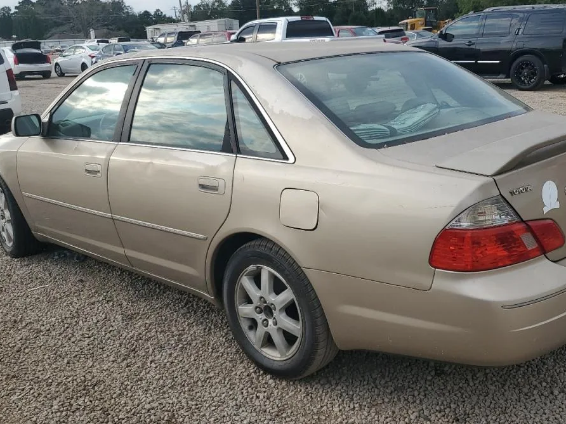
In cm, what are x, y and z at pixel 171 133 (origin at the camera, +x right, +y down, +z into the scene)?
(-60, -42, 353)

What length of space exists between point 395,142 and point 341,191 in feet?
1.29

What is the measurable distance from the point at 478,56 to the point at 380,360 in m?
13.3

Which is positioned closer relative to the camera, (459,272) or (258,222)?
(459,272)

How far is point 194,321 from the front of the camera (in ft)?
12.6

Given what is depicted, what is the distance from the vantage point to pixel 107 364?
3.41 metres

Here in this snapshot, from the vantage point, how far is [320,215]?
264 centimetres

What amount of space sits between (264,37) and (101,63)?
1302 centimetres

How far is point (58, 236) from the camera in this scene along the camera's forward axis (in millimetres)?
4521

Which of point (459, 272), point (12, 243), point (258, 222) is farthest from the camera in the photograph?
point (12, 243)

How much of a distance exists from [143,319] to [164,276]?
41 cm

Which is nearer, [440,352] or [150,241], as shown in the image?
[440,352]

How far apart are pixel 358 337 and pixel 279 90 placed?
1.20 meters

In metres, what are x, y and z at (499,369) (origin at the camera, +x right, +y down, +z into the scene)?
(1.05, 0.77, 3.05)

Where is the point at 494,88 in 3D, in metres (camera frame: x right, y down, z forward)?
(1.25, -0.73, 3.78)

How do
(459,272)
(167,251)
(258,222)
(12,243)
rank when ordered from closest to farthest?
(459,272)
(258,222)
(167,251)
(12,243)

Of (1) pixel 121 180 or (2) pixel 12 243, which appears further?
(2) pixel 12 243

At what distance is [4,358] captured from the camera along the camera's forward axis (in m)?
3.56

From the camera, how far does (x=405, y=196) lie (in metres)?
2.41

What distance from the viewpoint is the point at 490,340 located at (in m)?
2.30

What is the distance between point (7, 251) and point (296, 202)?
11.2 feet

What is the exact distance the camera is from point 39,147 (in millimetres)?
4518

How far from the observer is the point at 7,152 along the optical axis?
16.0ft
